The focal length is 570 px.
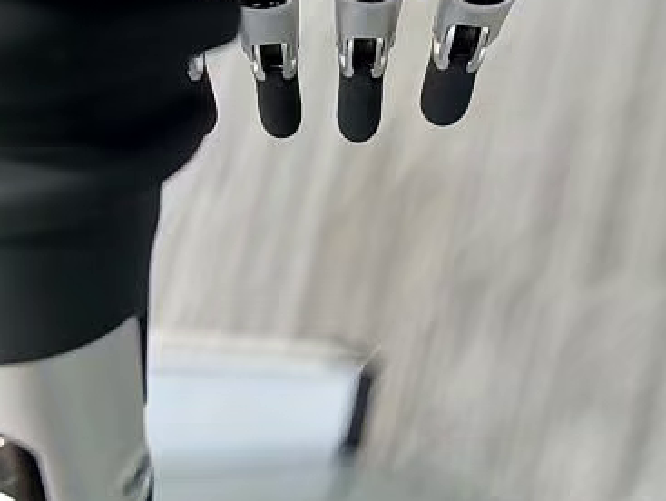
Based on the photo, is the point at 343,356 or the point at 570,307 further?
the point at 343,356

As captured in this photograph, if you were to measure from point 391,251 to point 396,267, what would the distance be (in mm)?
30

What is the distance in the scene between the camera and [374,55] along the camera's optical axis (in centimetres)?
18.2

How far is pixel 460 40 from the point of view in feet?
0.512

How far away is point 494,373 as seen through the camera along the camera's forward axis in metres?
0.780

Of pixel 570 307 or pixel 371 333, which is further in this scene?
pixel 371 333

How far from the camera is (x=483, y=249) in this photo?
0.826 meters

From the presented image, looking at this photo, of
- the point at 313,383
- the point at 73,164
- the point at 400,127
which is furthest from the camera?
the point at 400,127

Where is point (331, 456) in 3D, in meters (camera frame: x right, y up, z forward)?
(-0.003, -0.307, 0.845)

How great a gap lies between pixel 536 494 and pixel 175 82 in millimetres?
771

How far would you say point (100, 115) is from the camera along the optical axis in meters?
0.053

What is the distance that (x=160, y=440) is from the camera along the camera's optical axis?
2.223 ft

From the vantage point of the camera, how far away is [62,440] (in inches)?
2.60

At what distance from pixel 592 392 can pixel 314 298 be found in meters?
0.495

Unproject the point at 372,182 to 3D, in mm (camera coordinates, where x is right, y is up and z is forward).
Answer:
(68, 118, 996)

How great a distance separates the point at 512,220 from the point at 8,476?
0.794 metres

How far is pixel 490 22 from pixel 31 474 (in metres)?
0.144

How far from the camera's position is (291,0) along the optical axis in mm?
160

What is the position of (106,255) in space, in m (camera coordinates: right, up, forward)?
(-0.024, 0.000, 0.059)

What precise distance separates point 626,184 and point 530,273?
15.7 cm

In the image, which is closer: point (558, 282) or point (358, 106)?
point (358, 106)

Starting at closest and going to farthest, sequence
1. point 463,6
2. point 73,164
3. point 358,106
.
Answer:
point 73,164 < point 463,6 < point 358,106

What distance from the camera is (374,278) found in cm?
95.4
